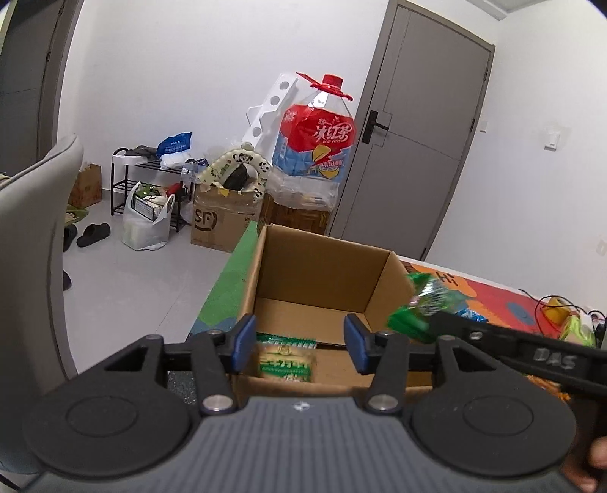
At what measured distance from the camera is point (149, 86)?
154.1cm

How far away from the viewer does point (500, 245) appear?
4.115ft

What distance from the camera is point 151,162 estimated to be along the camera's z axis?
1699 mm

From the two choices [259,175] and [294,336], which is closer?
[294,336]

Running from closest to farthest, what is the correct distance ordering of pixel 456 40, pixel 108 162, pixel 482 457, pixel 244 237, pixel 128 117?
pixel 482 457
pixel 244 237
pixel 456 40
pixel 128 117
pixel 108 162

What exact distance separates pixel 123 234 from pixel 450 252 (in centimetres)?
214.8

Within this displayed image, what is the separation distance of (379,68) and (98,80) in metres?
2.098

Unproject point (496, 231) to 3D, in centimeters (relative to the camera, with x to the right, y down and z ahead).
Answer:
(109.3, -12.4, 130.9)

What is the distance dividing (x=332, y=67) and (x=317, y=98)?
1511mm

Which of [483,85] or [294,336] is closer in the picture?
[294,336]

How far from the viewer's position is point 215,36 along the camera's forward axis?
4.586 feet

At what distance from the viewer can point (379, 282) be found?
330mm

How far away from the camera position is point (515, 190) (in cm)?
117.6

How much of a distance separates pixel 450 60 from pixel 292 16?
1103 mm

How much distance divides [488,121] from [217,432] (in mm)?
2124

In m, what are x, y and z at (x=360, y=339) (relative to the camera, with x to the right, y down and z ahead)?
(0.024, 0.035, 0.110)

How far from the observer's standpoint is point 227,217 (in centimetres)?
165.5

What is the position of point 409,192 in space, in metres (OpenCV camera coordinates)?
(0.765, -0.430, 1.869)

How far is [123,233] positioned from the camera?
5.005 ft

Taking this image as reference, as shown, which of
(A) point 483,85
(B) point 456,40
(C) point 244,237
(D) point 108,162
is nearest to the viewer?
(C) point 244,237

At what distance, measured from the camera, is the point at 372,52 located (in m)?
1.449

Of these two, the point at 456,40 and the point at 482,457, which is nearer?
the point at 482,457

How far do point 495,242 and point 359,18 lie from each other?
5.332 feet
